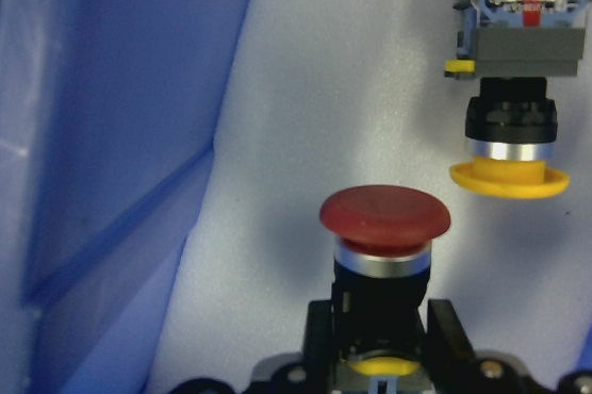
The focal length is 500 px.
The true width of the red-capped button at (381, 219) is 3.8 centimeters.
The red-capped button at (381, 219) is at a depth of 14.0 centimeters.
